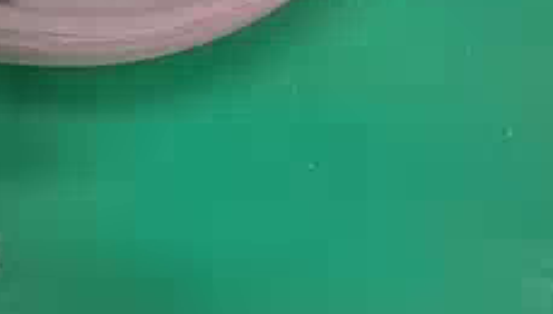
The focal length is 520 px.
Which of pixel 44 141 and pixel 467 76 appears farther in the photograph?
pixel 467 76

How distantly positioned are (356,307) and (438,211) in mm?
75

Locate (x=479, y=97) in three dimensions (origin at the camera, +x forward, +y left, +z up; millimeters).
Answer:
(321, -119, 36)

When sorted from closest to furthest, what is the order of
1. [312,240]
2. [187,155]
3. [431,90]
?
1. [187,155]
2. [312,240]
3. [431,90]

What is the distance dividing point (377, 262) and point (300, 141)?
86 millimetres

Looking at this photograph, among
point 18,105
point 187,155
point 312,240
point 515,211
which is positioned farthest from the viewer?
point 515,211

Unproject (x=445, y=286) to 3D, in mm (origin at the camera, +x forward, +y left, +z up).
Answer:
(326, -98, -75)

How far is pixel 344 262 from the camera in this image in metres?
0.28

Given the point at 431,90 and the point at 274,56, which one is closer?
the point at 274,56

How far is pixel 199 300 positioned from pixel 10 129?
0.11 m

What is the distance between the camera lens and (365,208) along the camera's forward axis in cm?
28.4

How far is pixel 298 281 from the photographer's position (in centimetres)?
26.6

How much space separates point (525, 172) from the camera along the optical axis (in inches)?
13.85

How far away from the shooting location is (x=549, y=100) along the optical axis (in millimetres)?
356

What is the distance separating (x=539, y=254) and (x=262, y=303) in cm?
21.5

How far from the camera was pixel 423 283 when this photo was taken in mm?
315

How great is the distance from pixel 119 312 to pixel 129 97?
8.9 cm

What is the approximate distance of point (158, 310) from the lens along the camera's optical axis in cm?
22.6

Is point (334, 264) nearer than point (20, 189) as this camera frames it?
No

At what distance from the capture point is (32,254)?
0.641 ft

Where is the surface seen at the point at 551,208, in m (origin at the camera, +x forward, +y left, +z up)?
(0.371, -0.183, -0.034)

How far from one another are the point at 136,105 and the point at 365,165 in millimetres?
128

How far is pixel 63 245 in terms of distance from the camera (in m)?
0.20
